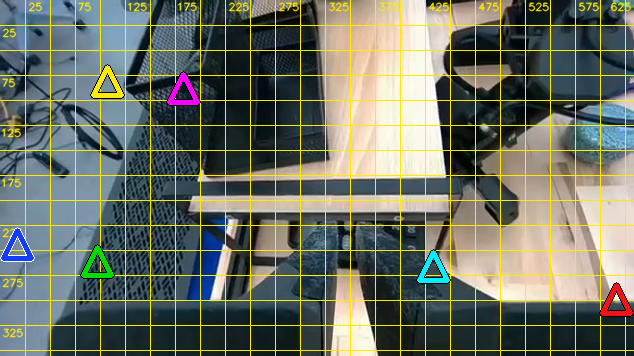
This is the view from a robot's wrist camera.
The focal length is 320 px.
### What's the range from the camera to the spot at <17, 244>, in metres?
Approximately 1.383 m.

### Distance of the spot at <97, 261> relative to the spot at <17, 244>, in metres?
Approximately 1.200 m.

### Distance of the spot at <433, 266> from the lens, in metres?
Approximately 0.073 m.

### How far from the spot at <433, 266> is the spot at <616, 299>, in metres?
Approximately 0.341 m.

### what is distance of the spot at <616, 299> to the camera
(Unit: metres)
Approximately 0.292 m.

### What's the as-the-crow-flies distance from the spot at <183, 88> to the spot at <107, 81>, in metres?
Approximately 2.140 m.

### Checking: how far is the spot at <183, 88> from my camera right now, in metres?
Approximately 0.199 m.

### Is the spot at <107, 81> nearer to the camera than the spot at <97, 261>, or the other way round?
The spot at <97, 261>.

